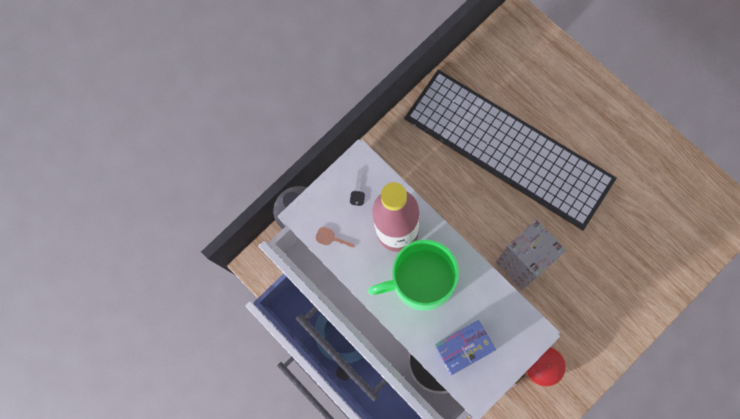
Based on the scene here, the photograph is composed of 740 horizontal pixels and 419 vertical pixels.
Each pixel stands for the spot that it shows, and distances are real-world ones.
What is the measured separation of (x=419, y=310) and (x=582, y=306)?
579 millimetres

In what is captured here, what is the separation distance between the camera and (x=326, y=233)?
1.142 meters

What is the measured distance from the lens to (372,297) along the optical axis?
3.681 feet

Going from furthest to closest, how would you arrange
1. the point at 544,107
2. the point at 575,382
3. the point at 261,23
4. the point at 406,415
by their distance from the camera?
the point at 261,23 → the point at 544,107 → the point at 575,382 → the point at 406,415

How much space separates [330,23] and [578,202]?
54.20 inches

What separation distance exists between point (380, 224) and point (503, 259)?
57.8 centimetres

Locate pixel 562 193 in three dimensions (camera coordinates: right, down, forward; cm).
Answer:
(39.0, -3.3, 160.4)

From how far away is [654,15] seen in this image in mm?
2635

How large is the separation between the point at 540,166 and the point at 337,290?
0.593 metres

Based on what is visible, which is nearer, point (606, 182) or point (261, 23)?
point (606, 182)

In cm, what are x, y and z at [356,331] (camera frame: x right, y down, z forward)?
(-2.0, 17.6, 114.2)

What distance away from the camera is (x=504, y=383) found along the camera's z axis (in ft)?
3.567

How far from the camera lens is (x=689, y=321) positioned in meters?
2.420

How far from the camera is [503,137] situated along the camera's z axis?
5.375 feet

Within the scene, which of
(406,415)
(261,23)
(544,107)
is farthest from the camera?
(261,23)

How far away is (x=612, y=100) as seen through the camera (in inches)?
65.22

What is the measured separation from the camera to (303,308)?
1.473 m

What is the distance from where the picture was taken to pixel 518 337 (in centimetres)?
109.9

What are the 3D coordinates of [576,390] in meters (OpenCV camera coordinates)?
(0.401, 0.352, 1.537)

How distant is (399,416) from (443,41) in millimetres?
749

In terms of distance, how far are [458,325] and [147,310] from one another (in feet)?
5.403

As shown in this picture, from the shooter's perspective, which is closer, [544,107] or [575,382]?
[575,382]

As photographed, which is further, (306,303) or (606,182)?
(606,182)
